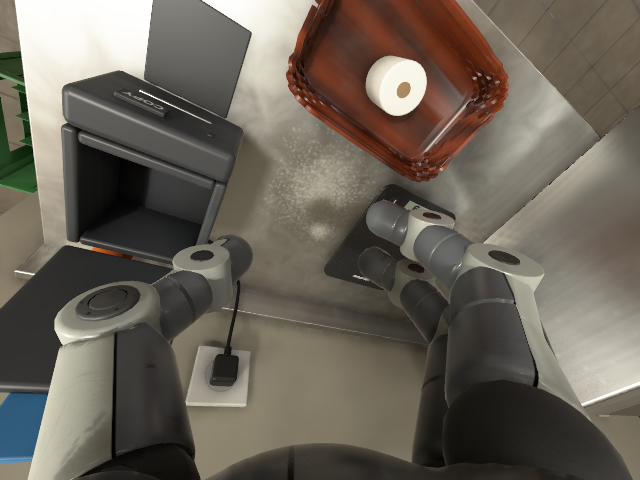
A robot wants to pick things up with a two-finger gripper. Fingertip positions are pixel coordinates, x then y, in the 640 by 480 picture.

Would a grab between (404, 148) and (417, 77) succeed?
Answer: No

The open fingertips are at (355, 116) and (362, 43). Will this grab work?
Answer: No

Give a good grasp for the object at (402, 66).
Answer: [[376, 117], [410, 46]]

